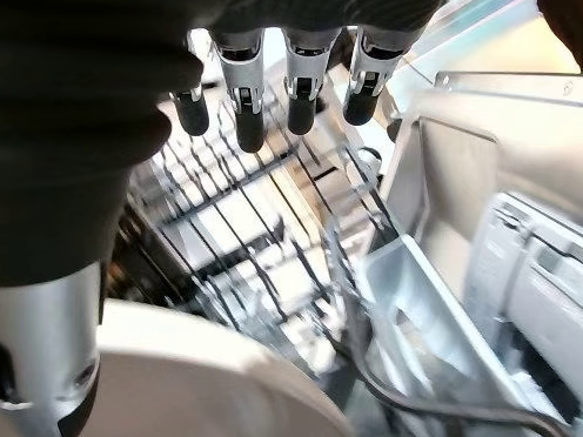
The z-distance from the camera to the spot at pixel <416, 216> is 0.542 m.
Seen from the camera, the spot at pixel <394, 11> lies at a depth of 0.082 m.
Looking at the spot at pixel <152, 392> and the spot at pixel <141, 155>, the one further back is the spot at pixel <152, 392>.
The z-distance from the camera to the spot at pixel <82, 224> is 0.061 m.
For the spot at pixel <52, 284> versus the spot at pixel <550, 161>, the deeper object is the spot at pixel <550, 161>.
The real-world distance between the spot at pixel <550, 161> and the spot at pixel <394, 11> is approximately 0.239 m.
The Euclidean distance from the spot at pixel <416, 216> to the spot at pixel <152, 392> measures 0.456 m.
